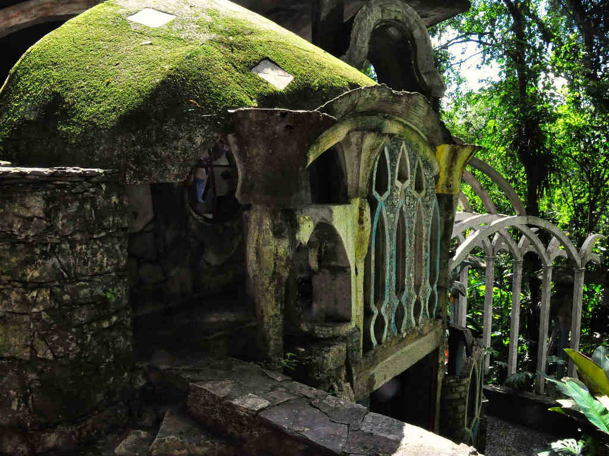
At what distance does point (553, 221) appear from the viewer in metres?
14.4

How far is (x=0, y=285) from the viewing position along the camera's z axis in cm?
281

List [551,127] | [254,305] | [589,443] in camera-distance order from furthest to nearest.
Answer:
[551,127] > [589,443] > [254,305]

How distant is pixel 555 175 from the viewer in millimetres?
12156

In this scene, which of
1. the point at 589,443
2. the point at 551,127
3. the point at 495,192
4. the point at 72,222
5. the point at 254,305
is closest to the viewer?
the point at 72,222

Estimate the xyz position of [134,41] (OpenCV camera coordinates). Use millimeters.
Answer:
(-1224, -1342, 3732)

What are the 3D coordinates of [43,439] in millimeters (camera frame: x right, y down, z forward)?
(-1466, 1191, 2912)

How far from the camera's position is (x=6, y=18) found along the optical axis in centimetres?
486

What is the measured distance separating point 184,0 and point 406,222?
2916 mm

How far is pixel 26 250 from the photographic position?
278 centimetres

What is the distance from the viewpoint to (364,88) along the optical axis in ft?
12.8

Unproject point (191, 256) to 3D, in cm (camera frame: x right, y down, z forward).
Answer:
(-100, 25, 458)

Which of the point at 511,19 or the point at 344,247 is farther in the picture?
the point at 511,19

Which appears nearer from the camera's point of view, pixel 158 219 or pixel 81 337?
pixel 81 337

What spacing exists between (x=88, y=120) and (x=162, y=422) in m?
1.94

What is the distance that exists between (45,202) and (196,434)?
60.8 inches

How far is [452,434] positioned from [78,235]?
5.17 meters

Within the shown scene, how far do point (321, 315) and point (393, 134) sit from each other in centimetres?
176

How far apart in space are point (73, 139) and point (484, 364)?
8115 millimetres

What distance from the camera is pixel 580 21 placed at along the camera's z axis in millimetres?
12211

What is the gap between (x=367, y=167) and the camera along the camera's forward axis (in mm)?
4477

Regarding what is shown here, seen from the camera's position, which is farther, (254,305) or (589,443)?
(589,443)

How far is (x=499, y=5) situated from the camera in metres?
13.6
